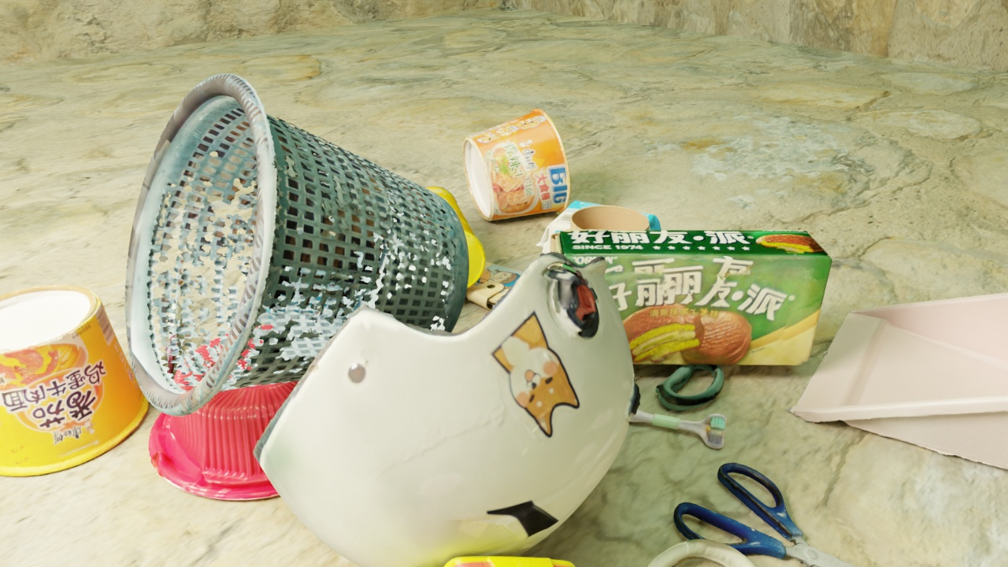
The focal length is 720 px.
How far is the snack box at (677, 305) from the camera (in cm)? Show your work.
Endpoints: (565, 255), (830, 257)
True size ~ 24.7 cm
Apparent size = sqrt((830 - 565)**2 + (257 - 255)**2) = 265 px
Distance from the camera = focal length * true size / apparent size = 720 * 24.7 / 265 = 67.1 cm
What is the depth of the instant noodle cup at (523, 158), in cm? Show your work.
Endpoints: (533, 109), (557, 211)
True size ~ 14.7 cm
Apparent size = sqrt((557 - 533)**2 + (211 - 109)**2) = 105 px
Distance from the camera = focal length * true size / apparent size = 720 * 14.7 / 105 = 100.8 cm
